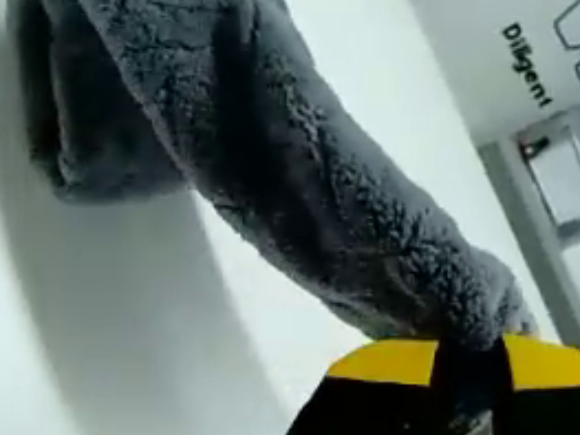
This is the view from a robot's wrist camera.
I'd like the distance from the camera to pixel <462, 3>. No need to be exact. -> Around 8 feet
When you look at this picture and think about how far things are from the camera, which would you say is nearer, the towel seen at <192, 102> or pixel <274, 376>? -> The towel seen at <192, 102>
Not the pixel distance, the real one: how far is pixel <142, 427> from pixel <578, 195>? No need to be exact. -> Around 7 feet
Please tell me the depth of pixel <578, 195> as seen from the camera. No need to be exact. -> Around 6 feet
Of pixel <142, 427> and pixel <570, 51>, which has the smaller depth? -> Pixel <142, 427>
